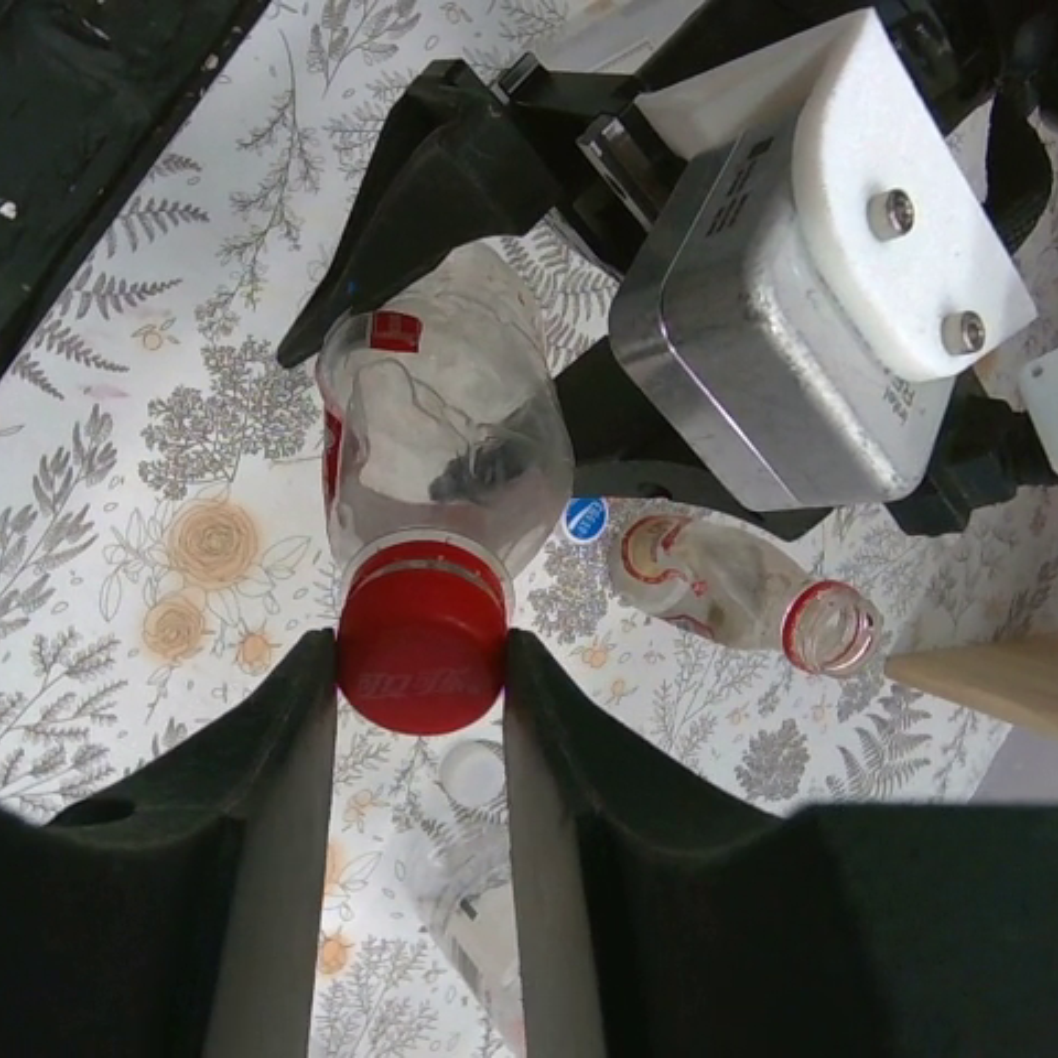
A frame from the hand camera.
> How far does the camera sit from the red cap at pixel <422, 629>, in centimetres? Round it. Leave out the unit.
14
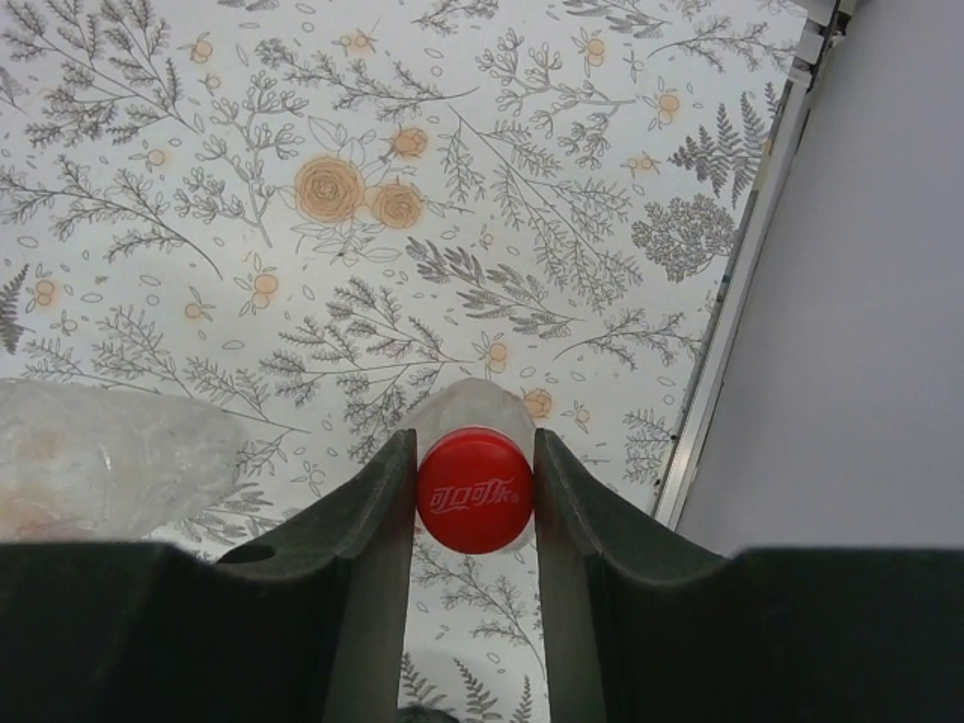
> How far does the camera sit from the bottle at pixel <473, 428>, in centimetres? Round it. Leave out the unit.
14
